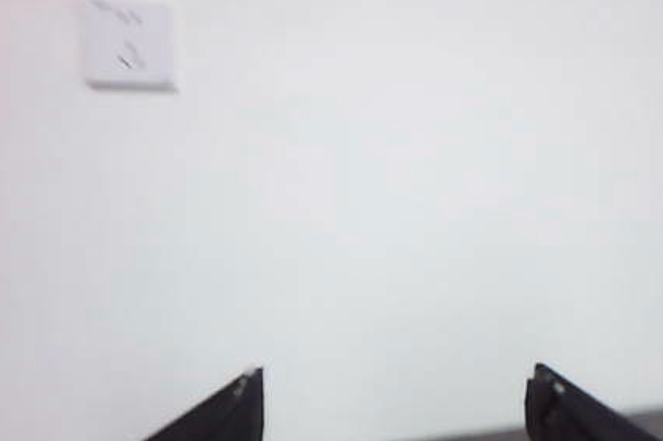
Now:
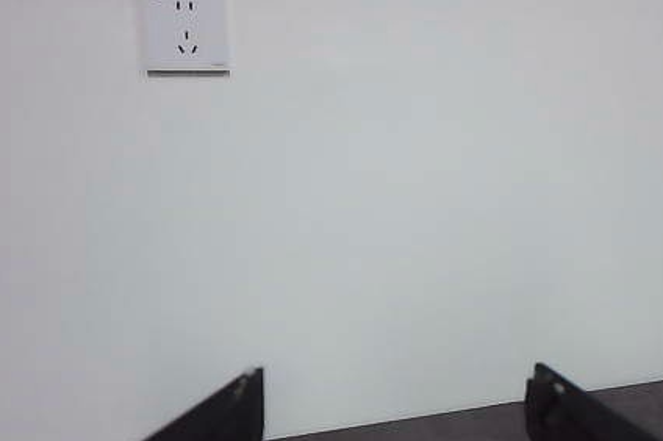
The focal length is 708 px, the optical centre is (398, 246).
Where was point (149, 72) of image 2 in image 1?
[91, 84]
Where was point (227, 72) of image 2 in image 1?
[175, 87]
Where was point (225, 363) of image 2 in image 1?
[162, 390]
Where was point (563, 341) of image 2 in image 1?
[513, 372]
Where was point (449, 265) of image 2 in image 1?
[399, 292]
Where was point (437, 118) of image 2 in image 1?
[389, 142]
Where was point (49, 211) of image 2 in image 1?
out of view
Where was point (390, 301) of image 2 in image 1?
[337, 327]
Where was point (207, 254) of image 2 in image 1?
[146, 275]
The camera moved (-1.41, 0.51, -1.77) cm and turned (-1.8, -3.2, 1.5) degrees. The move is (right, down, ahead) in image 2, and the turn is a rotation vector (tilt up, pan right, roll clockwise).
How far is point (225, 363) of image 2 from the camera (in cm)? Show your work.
In image 1: (162, 390)
Lens distortion: small
Without the rotation = (162, 390) rotated by (1.8, 3.2, -1.5) degrees = (210, 370)
Shift in x = 210 - 225 = -15 px
Pixels from centre = 210 - 398 = -188 px
Depth = (focal length * move right - pixels from centre * move ahead) / shift = (708 * (-1.41) - (-188) * (-1.77)) / (-15) = (-998.28 - 332.76) / (-15) = -1331.04 / (-15) = 88.7 cm
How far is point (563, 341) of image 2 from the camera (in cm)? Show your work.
In image 1: (513, 372)
Lens distortion: small
Without the rotation = (513, 372) rotated by (1.8, 3.2, -1.5) degrees = (556, 347)
Shift in x = 556 - 563 = -7 px, too small to triangulate
Depth by eye: about 102.4 cm
